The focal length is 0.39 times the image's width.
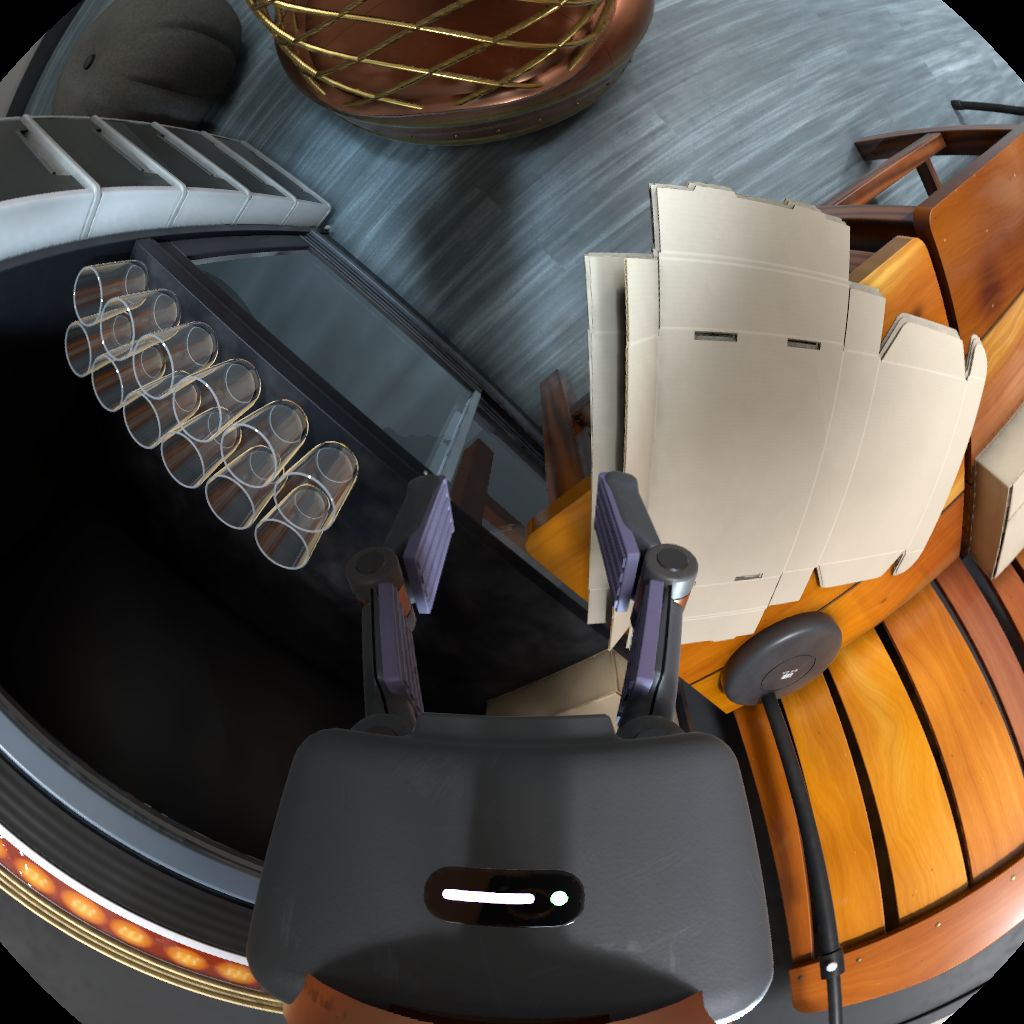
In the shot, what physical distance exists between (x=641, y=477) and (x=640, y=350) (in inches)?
3.57

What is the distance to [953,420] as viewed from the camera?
221 mm

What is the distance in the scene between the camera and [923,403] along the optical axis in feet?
0.72

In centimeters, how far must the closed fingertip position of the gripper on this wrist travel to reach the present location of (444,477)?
3.1

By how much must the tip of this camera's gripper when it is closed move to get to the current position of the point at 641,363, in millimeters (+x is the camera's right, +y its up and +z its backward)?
(72, 91, -81)

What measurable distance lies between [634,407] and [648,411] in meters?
0.02

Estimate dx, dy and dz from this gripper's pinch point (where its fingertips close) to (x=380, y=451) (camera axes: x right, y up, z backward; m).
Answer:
(-0.114, 0.054, -0.188)

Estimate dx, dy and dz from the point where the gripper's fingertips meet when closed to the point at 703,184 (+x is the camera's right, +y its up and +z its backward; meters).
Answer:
(0.112, 0.202, -0.031)

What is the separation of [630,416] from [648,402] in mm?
26

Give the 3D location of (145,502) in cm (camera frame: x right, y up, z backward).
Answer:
(-45.9, 1.2, -35.7)

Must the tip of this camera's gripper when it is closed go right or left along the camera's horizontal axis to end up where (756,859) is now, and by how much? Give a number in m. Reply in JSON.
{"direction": "right", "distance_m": 0.029}

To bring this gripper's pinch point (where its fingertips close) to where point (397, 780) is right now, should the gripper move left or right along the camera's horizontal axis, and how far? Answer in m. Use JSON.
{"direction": "left", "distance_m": 0.019}

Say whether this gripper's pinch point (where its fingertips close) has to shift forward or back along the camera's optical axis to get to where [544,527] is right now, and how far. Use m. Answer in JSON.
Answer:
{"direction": "forward", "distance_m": 0.187}

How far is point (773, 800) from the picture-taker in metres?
0.38

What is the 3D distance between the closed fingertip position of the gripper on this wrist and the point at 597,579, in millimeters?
228

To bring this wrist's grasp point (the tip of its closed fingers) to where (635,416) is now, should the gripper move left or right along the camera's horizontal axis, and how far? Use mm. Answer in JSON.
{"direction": "right", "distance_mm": 71}

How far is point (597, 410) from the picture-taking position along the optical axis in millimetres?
259

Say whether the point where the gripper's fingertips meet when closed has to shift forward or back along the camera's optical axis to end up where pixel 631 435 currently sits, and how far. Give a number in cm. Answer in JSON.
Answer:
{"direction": "forward", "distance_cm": 9.9}

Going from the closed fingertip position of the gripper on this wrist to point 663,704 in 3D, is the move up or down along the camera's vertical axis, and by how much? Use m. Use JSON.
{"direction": "down", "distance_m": 0.037}

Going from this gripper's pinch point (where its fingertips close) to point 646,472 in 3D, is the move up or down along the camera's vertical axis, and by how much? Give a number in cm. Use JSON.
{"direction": "up", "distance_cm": 3.1}
